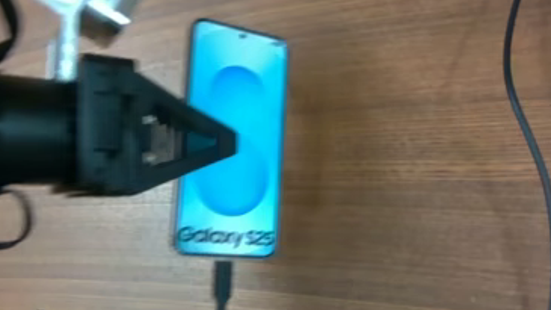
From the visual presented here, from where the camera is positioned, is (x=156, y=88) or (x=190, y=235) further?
(x=190, y=235)

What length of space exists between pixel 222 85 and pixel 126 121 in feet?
0.267

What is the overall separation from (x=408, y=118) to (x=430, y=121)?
0.015 meters

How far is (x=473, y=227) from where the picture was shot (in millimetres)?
324

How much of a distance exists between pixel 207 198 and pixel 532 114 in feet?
0.695

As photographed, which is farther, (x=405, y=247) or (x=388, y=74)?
(x=388, y=74)

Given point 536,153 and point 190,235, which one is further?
point 536,153

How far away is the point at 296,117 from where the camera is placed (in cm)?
37.6

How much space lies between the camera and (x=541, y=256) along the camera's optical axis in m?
0.309

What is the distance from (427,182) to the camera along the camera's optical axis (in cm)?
33.7

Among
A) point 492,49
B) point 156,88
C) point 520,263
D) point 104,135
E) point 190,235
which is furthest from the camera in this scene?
point 492,49

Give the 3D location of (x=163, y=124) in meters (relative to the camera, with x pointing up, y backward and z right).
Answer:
(0.017, -0.274, -0.064)

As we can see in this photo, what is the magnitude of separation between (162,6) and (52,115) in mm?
240

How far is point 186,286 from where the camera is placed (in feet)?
1.258

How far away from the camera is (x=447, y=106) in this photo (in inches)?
13.45

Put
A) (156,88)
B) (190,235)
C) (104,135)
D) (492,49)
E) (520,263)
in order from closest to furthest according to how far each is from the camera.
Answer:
1. (104,135)
2. (156,88)
3. (190,235)
4. (520,263)
5. (492,49)

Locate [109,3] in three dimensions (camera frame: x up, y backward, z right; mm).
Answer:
(81, -257, -89)

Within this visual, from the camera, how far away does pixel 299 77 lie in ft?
1.249

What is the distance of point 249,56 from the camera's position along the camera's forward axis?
31.5 cm

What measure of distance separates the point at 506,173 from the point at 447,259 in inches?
2.60

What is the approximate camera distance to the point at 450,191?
33.2 cm

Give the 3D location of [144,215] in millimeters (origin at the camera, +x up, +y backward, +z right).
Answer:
(-51, -406, -112)

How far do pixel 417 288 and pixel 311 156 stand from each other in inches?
4.54
